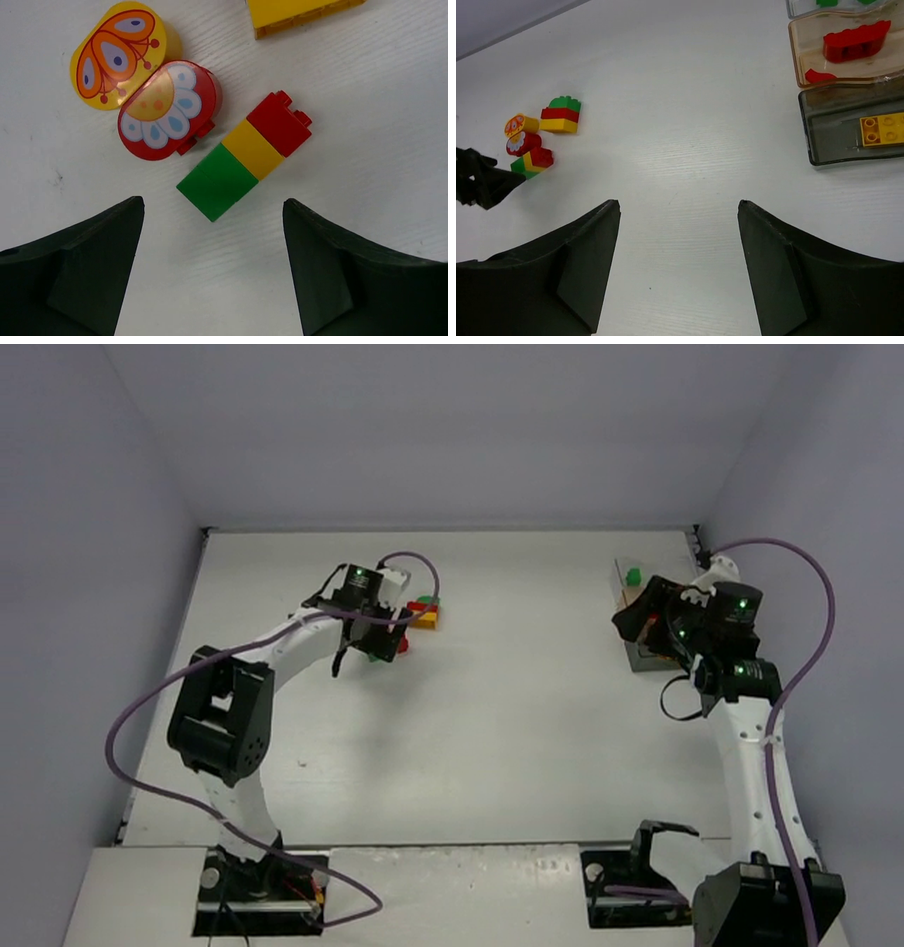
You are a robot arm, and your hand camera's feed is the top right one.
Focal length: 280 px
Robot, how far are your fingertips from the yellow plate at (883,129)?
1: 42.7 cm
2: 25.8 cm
2
